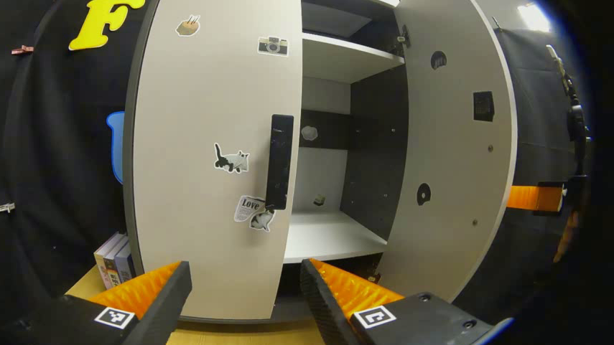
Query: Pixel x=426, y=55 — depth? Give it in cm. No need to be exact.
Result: 34
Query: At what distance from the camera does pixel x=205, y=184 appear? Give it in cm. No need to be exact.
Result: 31
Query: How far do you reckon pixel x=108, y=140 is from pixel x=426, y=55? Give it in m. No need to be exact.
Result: 0.90
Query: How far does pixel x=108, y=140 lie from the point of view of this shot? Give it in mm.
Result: 531
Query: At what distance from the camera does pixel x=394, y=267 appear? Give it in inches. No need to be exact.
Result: 17
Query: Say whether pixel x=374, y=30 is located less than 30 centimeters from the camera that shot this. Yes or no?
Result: no
